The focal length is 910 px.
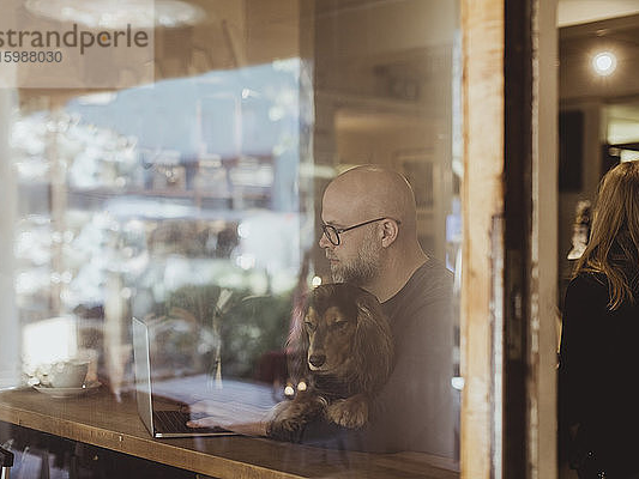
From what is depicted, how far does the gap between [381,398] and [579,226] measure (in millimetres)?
1227

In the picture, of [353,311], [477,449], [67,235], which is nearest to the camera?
[477,449]

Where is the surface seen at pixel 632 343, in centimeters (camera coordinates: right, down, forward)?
(60, 20, 174)

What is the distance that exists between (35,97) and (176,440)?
0.71 meters

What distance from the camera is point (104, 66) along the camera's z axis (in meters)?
1.64

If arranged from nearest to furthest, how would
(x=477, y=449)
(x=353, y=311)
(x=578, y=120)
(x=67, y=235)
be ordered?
(x=477, y=449), (x=353, y=311), (x=67, y=235), (x=578, y=120)

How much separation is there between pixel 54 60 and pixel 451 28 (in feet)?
2.84

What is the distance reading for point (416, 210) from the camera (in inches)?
49.8

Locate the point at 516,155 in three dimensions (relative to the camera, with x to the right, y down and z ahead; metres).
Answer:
(0.19, -0.08, 0.88)

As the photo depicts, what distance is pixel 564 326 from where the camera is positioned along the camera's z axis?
69.9 inches

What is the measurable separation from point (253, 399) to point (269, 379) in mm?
46

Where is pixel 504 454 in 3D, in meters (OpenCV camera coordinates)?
(0.18, 0.21, 0.87)

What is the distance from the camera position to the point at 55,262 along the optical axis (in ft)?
5.42

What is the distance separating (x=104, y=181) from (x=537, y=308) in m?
0.97

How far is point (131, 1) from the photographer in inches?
65.4

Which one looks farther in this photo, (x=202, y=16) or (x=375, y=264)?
(x=202, y=16)

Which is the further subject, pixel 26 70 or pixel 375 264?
pixel 26 70

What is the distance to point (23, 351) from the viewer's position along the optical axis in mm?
1677

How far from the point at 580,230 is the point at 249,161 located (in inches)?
38.2

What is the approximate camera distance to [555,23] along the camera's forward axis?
0.93 meters

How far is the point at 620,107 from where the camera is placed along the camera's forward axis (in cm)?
317

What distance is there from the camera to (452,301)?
1.02 m
